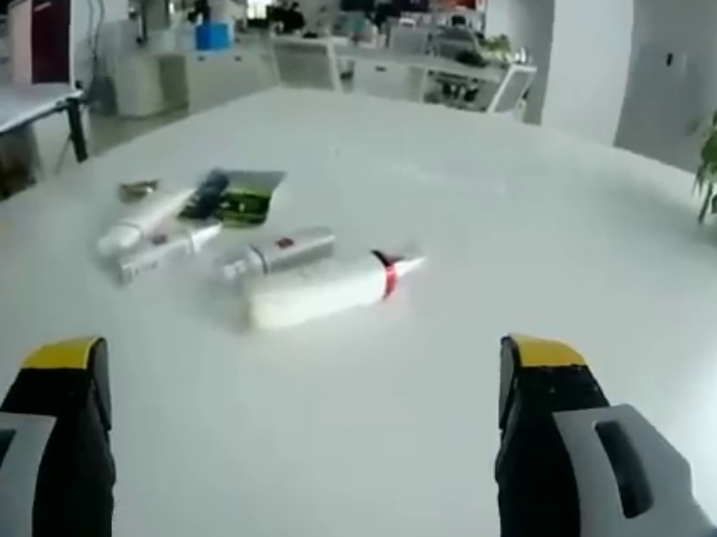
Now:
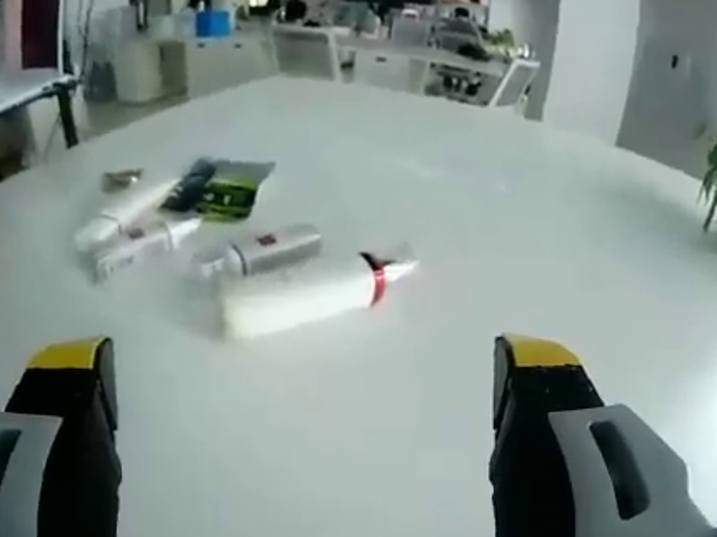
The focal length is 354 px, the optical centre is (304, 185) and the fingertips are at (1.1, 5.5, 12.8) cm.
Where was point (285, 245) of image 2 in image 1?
[302, 247]
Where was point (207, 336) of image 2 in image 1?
[232, 331]
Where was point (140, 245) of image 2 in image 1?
[164, 251]
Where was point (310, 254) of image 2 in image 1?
[324, 254]
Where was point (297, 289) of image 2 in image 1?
[315, 285]
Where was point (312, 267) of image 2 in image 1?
[327, 266]
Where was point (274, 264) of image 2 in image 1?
[292, 264]
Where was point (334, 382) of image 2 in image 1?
[351, 370]
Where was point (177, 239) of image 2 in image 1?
[198, 244]
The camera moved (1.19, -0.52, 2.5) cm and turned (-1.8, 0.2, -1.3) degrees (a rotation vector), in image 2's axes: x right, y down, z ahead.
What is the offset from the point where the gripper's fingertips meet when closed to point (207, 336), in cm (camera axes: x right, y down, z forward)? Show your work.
Match in image 1: (232, 331)
Lens distortion: too large to triangulate
Depth ≈ 24.9 cm
Right of the camera ≈ -7.5 cm
Down from the camera ≈ 11.6 cm
Offset = (right, down, depth) − fingertips = (-7.5, 11.6, 24.9) − (1.1, 5.5, 12.8) = (-8.6, 6.1, 12.1) cm
Would the fingertips close on that exact spot? no
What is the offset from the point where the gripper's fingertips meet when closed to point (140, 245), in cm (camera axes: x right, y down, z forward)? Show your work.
Match in image 1: (164, 251)
Lens distortion: too large to triangulate
Depth ≈ 30.7 cm
Right of the camera ≈ -15.5 cm
Down from the camera ≈ 5.7 cm
Offset = (right, down, depth) − fingertips = (-15.5, 5.7, 30.7) − (1.1, 5.5, 12.8) = (-16.6, 0.2, 17.9) cm
Would the fingertips close on that exact spot? no
